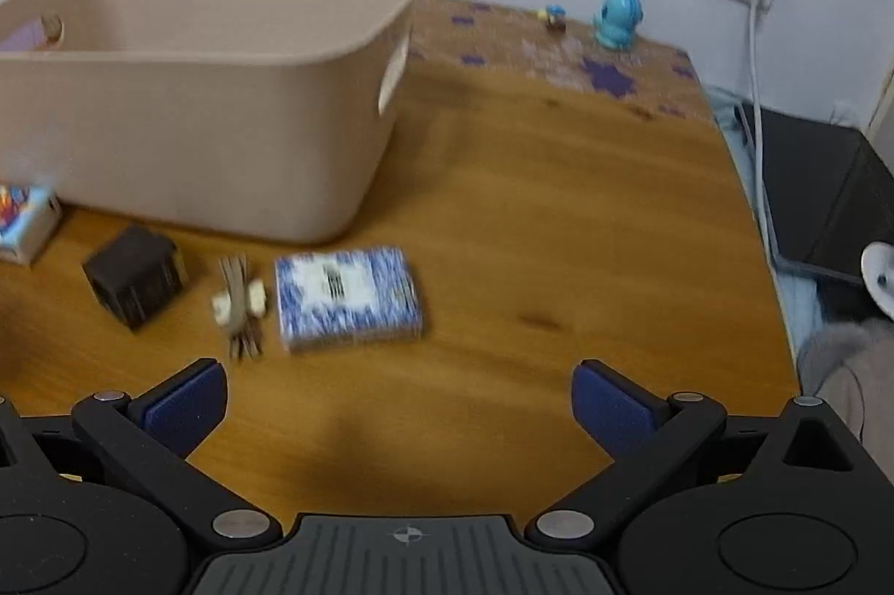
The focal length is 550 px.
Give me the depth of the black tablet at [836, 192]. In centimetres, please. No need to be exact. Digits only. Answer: 45
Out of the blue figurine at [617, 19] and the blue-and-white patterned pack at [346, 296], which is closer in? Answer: blue-and-white patterned pack
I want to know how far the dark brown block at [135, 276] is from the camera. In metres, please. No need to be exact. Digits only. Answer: 0.24
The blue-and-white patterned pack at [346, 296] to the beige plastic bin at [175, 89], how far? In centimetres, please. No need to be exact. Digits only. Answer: 12
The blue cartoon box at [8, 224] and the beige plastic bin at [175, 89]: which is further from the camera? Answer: blue cartoon box
